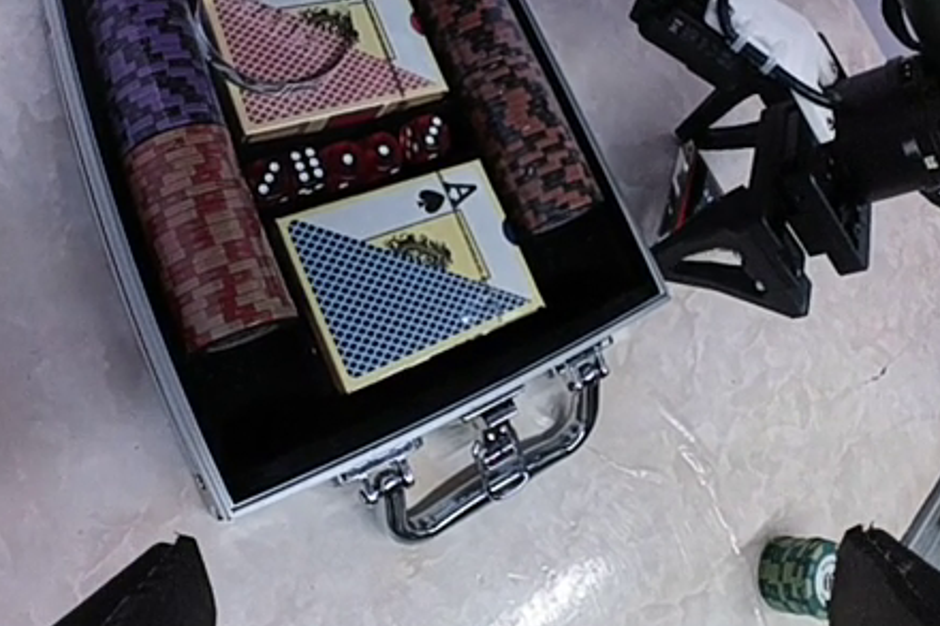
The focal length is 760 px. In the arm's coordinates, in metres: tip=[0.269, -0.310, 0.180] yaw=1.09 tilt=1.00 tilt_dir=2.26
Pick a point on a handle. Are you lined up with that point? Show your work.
Handle: pixel (509, 460)
Going straight down, the gripper lands at: (254, 554)
Offset right in the picture ≈ 0.091 m
Offset up in the picture ≈ 0.038 m
Picture right, in the arm's axes = (cos(yaw), sin(yaw)) = (cos(1.09), sin(1.09)) = (0.462, 0.887)
Picture up, in the arm's axes = (-sin(yaw), cos(yaw)) = (-0.887, 0.462)
Move = offset right · picture right + offset up · picture up = 0.091 · (0.462, 0.887) + 0.038 · (-0.887, 0.462) = (0.008, 0.098) m
Target = tip + move = (0.269, -0.310) + (0.008, 0.098) = (0.277, -0.212) m
Length of the move = √(0.008² + 0.098²) = 0.098 m
Lined up (within 0.02 m)? 0.098 ≥ 0.02, so no
